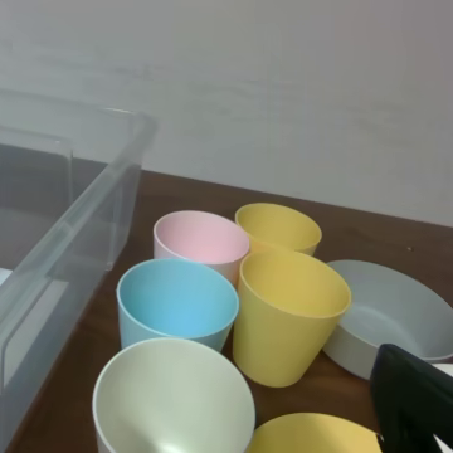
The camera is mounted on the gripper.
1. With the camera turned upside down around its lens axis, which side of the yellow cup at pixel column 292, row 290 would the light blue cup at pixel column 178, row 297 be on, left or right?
right
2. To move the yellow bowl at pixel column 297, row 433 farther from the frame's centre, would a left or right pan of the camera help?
left
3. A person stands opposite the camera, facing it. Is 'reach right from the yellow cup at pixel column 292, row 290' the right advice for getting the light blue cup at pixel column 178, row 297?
yes
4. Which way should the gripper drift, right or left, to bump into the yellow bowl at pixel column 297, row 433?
right
